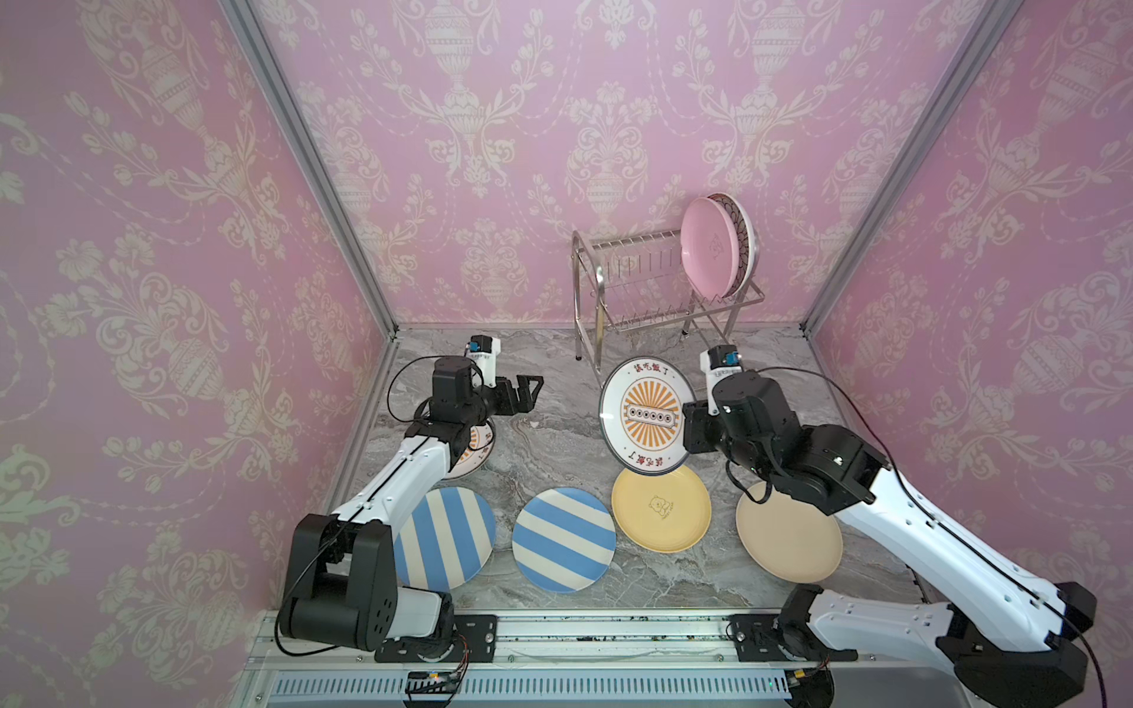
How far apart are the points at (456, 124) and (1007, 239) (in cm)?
98.2
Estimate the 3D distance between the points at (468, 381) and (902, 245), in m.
0.934
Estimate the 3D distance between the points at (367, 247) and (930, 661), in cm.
125.5
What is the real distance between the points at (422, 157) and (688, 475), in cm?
86.5
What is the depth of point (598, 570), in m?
0.822
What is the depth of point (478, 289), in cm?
117.9
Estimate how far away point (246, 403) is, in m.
0.746
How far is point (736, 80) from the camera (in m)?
0.793
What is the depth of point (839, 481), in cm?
42.7
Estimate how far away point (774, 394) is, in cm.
47.2
